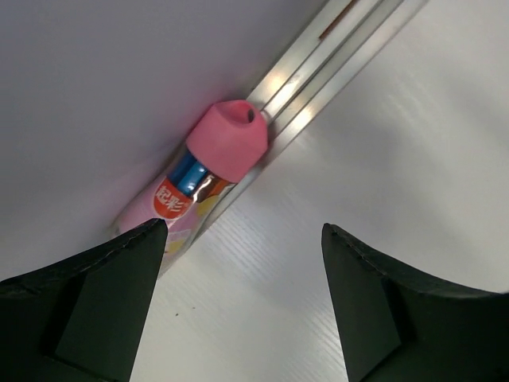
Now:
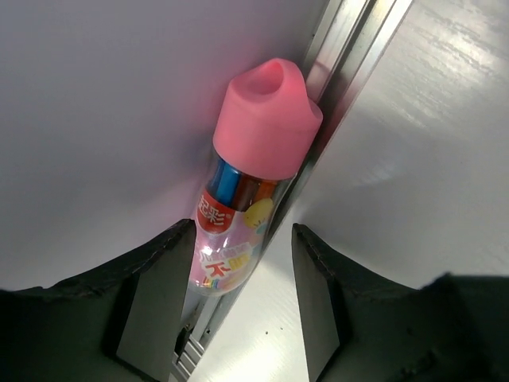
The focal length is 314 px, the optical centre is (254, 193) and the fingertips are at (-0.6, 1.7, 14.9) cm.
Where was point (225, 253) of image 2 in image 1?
[171, 236]
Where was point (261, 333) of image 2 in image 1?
[169, 314]
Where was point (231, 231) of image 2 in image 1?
[183, 217]
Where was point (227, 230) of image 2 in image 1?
[180, 216]
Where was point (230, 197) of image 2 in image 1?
[192, 190]
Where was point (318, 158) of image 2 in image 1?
[257, 176]
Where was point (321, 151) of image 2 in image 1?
[259, 170]
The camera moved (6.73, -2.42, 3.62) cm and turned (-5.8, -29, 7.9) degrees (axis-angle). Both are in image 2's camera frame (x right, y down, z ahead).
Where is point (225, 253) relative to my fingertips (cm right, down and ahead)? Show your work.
Match in image 1: (171, 236)
Lens distortion: small
Corrected for the turn = (171, 236) rotated by (5.8, 29, -7.9) degrees = (338, 203)
Parallax in x = 338 − 225 = 113 px
Pixels from centre = 338 − 254 = 84 px
Depth = (focal length × move right − pixels from centre × move ahead) / parallax = (314 × 6.73 − 84 × 3.62) / 113 = (2113.22 − 304.08) / 113 = 1809.14 / 113 = 16.0 cm
Right of the camera = (x − centre x) × depth / focal length = (225 − 254) × 16.0 / 314 = -1.5 cm
Down from the camera = (y − centre y) × depth / focal length = (253 − 193) × 16.0 / 314 = 3.1 cm
Offset = (right, down, depth) − fingertips = (-1.5, 3.1, 16.0) − (-0.6, 1.7, 14.9) = (-0.9, 1.4, 1.1) cm
Between the fingers? maybe
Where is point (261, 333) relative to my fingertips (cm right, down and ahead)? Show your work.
Match in image 1: (169, 314)
Lens distortion: small
Corrected for the turn = (169, 314) rotated by (5.8, 29, -7.9) degrees = (346, 278)
Parallax in x = 346 − 261 = 85 px
Pixels from centre = 346 − 254 = 92 px
Depth = (focal length × move right − pixels from centre × move ahead) / parallax = (314 × 6.73 − 92 × 3.62) / 85 = (2113.22 − 333.04) / 85 = 1780.18 / 85 = 20.9 cm
Right of the camera = (x − centre x) × depth / focal length = (261 − 254) × 20.9 / 314 = 0.5 cm
Down from the camera = (y − centre y) × depth / focal length = (333 − 193) × 20.9 / 314 = 9.3 cm
Offset = (right, down, depth) − fingertips = (0.5, 9.3, 20.9) − (-0.6, 1.7, 14.9) = (1.1, 7.6, 6.0) cm
Between the fingers? no
